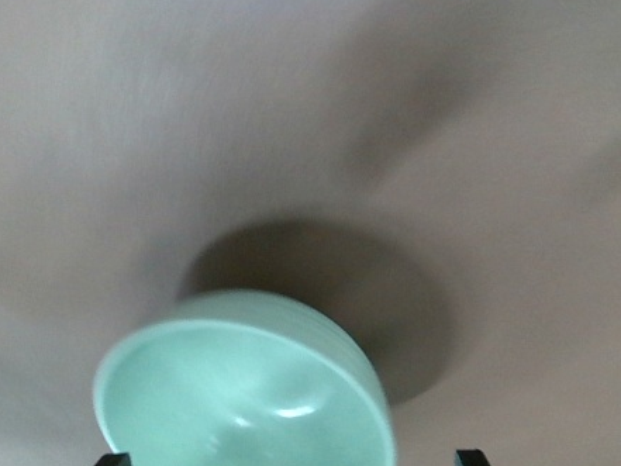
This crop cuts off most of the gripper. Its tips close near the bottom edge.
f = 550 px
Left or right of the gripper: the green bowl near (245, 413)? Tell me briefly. Left, I think.
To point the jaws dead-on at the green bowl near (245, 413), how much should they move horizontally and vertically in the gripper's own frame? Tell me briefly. You'd move 1.2 inches left and 1.1 inches down.
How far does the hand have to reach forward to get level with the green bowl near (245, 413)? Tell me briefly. Still 4.1 inches.
